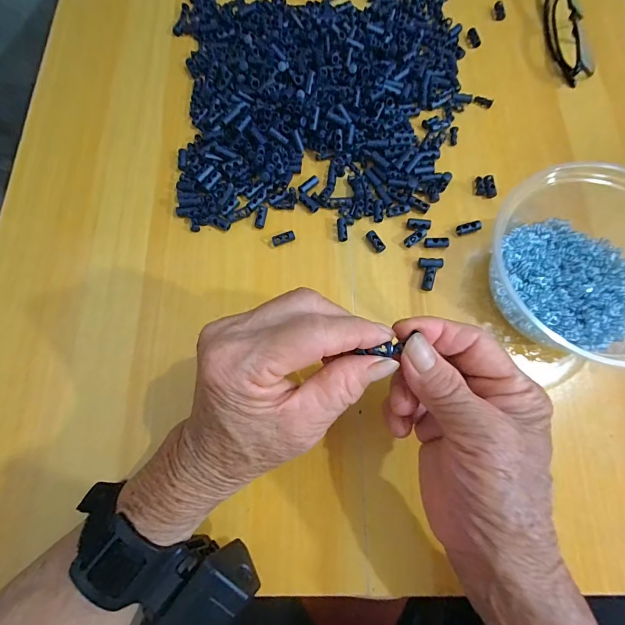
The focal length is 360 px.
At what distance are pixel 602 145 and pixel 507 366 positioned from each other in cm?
26.9

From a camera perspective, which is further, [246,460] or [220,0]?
[220,0]

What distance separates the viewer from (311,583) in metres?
0.225

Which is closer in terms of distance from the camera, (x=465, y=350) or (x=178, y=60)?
(x=465, y=350)

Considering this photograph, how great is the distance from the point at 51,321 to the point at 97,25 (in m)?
0.323

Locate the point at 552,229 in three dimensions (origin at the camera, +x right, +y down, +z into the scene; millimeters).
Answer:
(182, -63, 272)

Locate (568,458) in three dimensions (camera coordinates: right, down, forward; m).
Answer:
(0.176, 0.100, 0.246)

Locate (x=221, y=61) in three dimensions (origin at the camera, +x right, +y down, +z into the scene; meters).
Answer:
(-0.085, -0.234, 0.332)

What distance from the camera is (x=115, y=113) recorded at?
1.103 feet

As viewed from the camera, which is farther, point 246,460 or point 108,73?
point 108,73

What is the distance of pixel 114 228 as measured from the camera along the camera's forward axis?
30.0 cm

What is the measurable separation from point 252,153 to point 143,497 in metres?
0.261

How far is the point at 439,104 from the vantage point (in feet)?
1.064

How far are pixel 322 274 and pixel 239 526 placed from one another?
187 millimetres

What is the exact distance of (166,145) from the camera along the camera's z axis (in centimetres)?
32.3

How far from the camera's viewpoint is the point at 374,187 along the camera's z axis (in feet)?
0.987

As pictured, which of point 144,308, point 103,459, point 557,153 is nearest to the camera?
point 103,459

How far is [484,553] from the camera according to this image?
0.160 metres

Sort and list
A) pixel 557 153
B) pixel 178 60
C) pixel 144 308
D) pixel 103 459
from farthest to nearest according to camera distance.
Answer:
pixel 178 60, pixel 557 153, pixel 144 308, pixel 103 459

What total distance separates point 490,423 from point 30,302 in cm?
33.0

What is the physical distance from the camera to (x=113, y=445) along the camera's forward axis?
0.822 feet

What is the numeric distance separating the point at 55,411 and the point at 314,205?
0.252 m

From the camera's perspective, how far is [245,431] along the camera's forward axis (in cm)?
16.4
